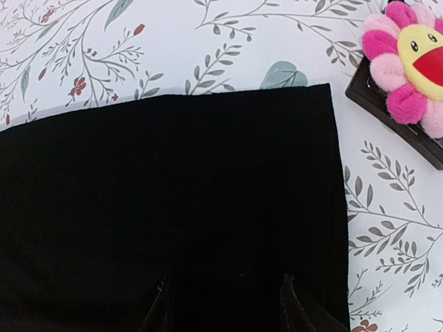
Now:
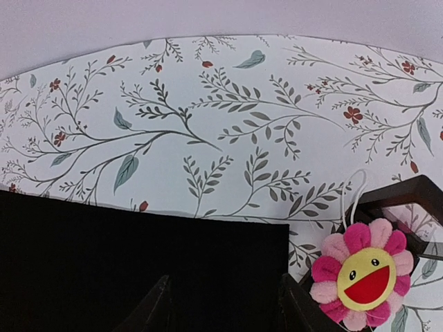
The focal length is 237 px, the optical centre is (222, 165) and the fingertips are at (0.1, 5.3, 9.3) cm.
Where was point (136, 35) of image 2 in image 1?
out of view
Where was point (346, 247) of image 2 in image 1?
[393, 22]
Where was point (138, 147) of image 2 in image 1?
out of view
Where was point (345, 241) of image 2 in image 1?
[390, 16]
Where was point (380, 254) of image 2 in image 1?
[434, 33]
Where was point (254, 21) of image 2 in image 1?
out of view
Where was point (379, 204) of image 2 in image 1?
out of view
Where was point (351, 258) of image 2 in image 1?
[405, 30]
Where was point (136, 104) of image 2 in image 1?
out of view
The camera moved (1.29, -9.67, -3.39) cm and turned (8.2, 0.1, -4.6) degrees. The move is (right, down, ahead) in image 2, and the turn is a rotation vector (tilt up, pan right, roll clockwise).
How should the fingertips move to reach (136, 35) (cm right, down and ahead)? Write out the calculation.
In image 1: out of view, so can't triangulate
Depth ≈ 19.5 cm
Right of the camera ≈ -8.4 cm
Down from the camera ≈ -12.5 cm
Offset = (right, down, depth) - fingertips = (-8.4, -12.5, 19.5) - (0.1, 5.3, 9.3) = (-8.5, -17.8, 10.2) cm
If I closed now, would that point be between the fingertips? no
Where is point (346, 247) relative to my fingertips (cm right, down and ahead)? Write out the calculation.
In image 1: (393, 22)
Lens distortion: too large to triangulate
Depth ≈ 11.9 cm
Right of the camera ≈ 7.2 cm
Down from the camera ≈ 4.8 cm
Offset = (right, down, depth) - fingertips = (7.2, 4.8, 11.9) - (0.1, 5.3, 9.3) = (7.1, -0.5, 2.6) cm
If I closed now, would that point be between the fingertips? no
